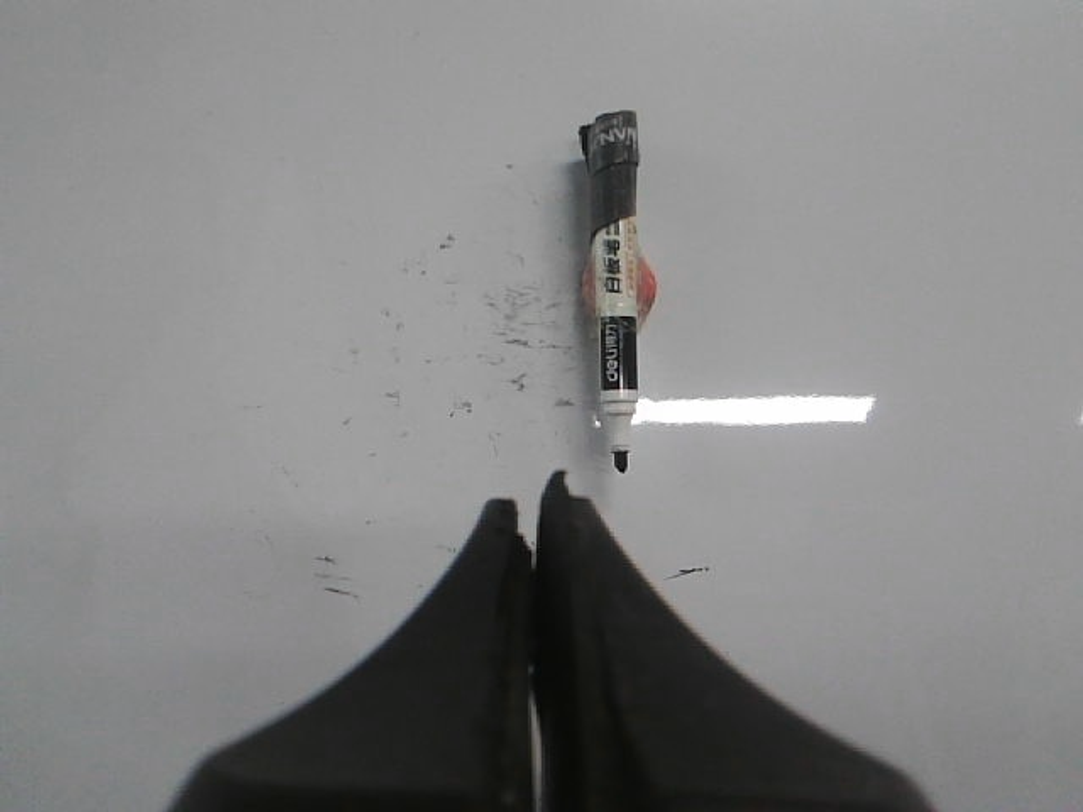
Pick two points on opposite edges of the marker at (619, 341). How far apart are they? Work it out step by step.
Physical size ~ 13.4 cm
Endpoints: (607, 113), (627, 468)
Size in the image = sqrt((627 - 607)**2 + (468 - 113)**2) = 356 px
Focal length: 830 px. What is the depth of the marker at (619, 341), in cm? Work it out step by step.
Distance from the camera = focal length * physical size / size in the image = 830 * 13.4 / 356 = 31.2 cm
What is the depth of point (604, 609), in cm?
8.2
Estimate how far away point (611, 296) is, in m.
0.31
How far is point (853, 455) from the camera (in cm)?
33.3
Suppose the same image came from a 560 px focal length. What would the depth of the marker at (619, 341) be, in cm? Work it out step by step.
Distance from the camera = focal length * physical size / size in the image = 560 * 13.4 / 356 = 21.1 cm
